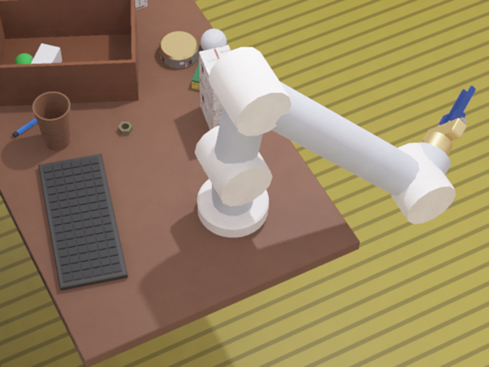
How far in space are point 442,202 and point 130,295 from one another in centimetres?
62.6

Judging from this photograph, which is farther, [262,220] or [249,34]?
[249,34]

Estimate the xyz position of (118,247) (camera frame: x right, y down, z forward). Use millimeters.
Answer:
(-244, 123, 2355)

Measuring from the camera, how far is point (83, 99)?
2.583 meters

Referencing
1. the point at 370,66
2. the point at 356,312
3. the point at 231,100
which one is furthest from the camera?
the point at 370,66

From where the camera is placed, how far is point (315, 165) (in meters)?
3.479

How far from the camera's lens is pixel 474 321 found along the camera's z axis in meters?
3.179

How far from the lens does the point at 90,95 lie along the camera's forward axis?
2.572 m

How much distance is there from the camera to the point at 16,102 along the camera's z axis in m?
2.574

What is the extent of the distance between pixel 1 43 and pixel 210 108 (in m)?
0.502

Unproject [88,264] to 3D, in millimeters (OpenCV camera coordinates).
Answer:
(-298, 154, 2327)

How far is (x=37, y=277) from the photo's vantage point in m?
3.242

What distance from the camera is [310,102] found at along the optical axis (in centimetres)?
219.9

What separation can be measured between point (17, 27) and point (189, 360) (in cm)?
97.0

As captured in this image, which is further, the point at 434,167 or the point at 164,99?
the point at 164,99

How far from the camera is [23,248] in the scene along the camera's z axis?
3.297 metres

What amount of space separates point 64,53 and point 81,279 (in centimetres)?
59.6
